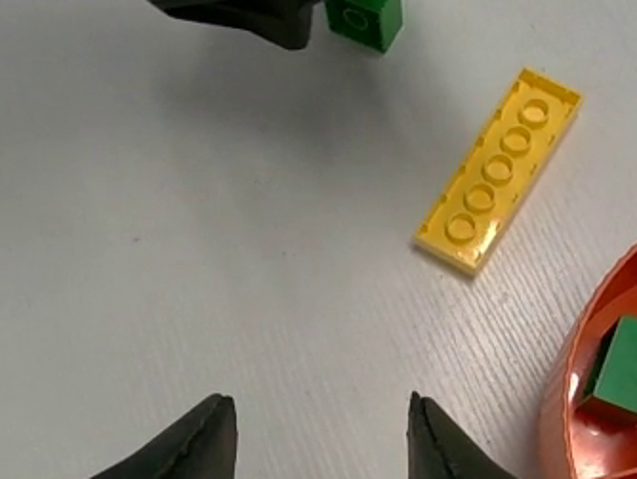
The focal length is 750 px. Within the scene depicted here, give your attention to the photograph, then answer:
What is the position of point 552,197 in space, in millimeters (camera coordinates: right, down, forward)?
(105, -18, 334)

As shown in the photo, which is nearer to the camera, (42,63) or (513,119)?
(513,119)

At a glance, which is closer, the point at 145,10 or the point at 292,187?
the point at 292,187

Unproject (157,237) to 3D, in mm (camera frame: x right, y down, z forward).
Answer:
(-75, 0, 357)

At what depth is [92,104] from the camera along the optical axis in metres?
0.390

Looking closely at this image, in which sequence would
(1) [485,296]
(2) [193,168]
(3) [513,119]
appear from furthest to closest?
(2) [193,168], (3) [513,119], (1) [485,296]

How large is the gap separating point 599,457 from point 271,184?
189 millimetres

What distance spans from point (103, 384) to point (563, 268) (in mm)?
210

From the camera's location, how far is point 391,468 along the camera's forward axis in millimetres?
302

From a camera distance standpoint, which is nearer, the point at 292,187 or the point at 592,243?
the point at 592,243

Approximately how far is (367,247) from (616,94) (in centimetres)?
13.6

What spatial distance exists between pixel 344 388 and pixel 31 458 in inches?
5.64

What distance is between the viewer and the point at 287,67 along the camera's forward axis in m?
0.380

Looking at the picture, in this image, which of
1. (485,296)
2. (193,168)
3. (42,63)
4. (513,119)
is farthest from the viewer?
(42,63)

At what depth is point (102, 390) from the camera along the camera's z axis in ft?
1.096

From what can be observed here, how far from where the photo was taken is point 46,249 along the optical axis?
364 mm

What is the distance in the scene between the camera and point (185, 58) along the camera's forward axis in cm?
39.2

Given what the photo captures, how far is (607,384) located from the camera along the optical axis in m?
0.245

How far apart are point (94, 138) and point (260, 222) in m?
0.099

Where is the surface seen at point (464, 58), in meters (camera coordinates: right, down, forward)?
(0.070, -0.086, 0.367)

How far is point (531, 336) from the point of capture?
313 millimetres

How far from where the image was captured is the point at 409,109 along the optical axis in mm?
361

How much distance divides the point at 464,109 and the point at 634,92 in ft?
0.255
